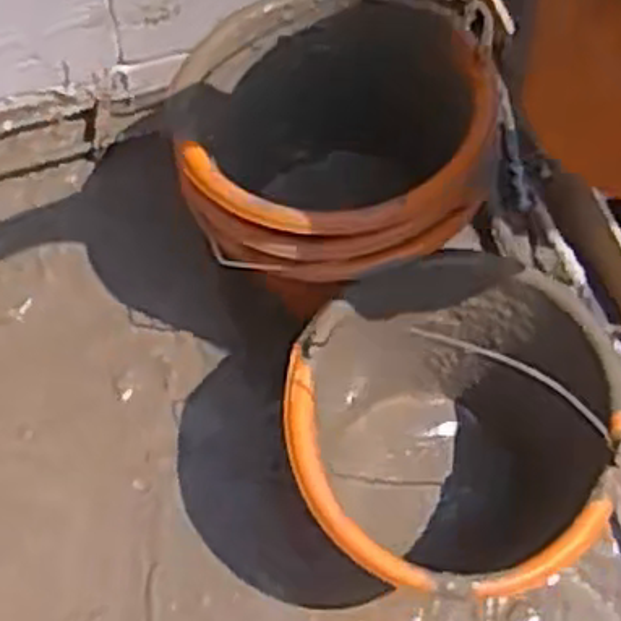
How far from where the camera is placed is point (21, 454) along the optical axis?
0.89m

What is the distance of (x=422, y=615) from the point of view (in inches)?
33.10

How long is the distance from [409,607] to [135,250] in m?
0.39

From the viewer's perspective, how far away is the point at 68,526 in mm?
869

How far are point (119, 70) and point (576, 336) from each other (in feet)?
1.63

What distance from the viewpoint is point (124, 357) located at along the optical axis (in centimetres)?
92.5

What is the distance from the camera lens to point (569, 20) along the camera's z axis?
583 millimetres

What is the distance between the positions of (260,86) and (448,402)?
32.5 centimetres

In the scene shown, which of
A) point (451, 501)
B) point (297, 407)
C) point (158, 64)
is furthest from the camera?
point (158, 64)

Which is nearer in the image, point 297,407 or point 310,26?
point 297,407

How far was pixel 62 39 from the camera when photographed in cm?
94.2

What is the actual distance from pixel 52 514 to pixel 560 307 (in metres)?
0.44

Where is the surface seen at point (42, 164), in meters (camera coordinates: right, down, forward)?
(-0.247, -0.135, 0.972)

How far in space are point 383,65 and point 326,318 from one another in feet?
0.86

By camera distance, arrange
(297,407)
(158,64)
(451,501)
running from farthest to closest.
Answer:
1. (158,64)
2. (451,501)
3. (297,407)

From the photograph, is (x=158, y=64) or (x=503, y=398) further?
(x=158, y=64)

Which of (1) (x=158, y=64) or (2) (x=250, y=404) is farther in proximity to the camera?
(1) (x=158, y=64)

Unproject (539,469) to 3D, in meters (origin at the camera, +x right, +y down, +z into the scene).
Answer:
(0.185, 0.128, 0.855)

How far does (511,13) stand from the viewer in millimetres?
1051

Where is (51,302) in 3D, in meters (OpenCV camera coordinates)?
(-0.231, -0.007, 0.944)

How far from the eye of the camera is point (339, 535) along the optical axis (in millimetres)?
722

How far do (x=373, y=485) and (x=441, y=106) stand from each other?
0.33 m

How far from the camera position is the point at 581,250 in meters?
0.97
